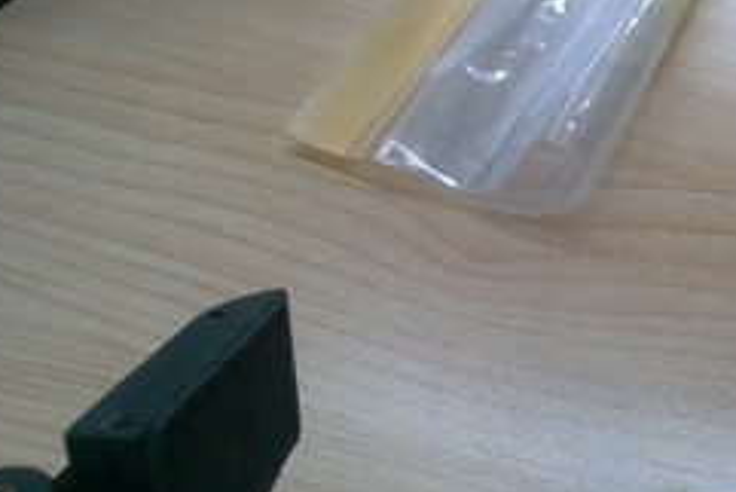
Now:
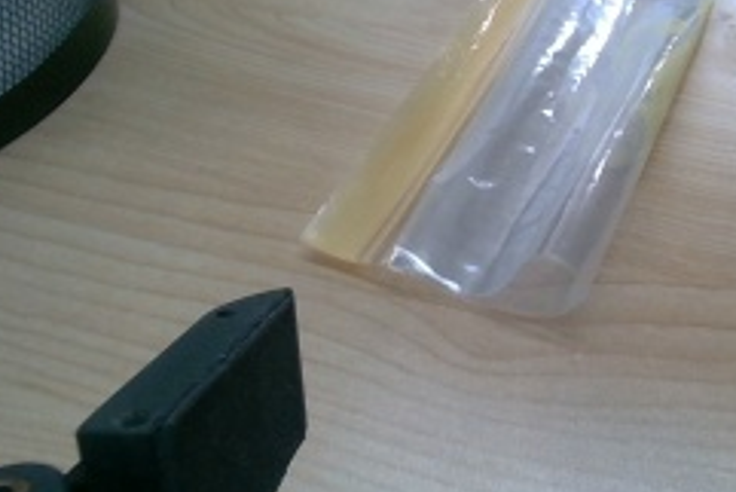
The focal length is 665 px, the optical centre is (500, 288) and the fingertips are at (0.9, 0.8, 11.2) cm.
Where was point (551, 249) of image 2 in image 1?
[554, 146]
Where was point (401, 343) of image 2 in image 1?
[392, 243]
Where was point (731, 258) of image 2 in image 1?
out of view
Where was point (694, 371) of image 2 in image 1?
[709, 279]
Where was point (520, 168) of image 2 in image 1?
[525, 62]
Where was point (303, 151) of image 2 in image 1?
[292, 41]
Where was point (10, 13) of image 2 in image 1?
out of view
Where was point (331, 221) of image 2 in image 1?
[319, 114]
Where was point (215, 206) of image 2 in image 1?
[194, 97]
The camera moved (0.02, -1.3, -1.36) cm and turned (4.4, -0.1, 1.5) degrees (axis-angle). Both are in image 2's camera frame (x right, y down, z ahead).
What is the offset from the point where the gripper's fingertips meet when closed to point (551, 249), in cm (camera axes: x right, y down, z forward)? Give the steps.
Same point in image 1: (554, 146)
Lens distortion: small
Without the rotation = (554, 146) rotated by (-4.4, 0.1, -1.5) degrees = (551, 197)
Shift in y = 197 - 249 = -52 px
Pixels from centre = 197 - 288 = -91 px
Depth = (focal length · move down - pixels from centre · move ahead) / shift = (665 · (-1.3) - (-91) · (-1.36)) / (-52) = (-864.5 - 123.76) / (-52) = -988.26 / (-52) = 19.0 cm
Right of the camera = (x - centre x) · depth / focal length = (551 - 500) · 19.0 / 665 = 1.5 cm
Down from the camera = (y - centre y) · depth / focal length = (249 - 288) · 19.0 / 665 = -1.1 cm
Offset = (right, down, depth) - fingertips = (1.5, -1.1, 19.0) - (0.9, 0.8, 11.2) = (0.6, -1.9, 7.8) cm
Between the fingers? no
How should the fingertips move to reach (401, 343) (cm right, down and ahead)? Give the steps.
Same point in image 1: (392, 243)
Lens distortion: small
Without the rotation = (392, 243) rotated by (-4.4, 0.1, -1.5) degrees = (393, 297)
Shift in y = 297 - 343 = -46 px
Pixels from centre = 297 - 288 = 9 px
Depth = (focal length · move down - pixels from centre · move ahead) / shift = (665 · (-1.3) - 9 · (-1.36)) / (-46) = (-864.5 - (-12.24)) / (-46) = -852.26 / (-46) = 18.5 cm
Right of the camera = (x - centre x) · depth / focal length = (401 - 500) · 18.5 / 665 = -2.8 cm
Down from the camera = (y - centre y) · depth / focal length = (343 - 288) · 18.5 / 665 = 1.5 cm
Offset = (right, down, depth) - fingertips = (-2.8, 1.5, 18.5) - (0.9, 0.8, 11.2) = (-3.7, 0.7, 7.3) cm
Between the fingers? no
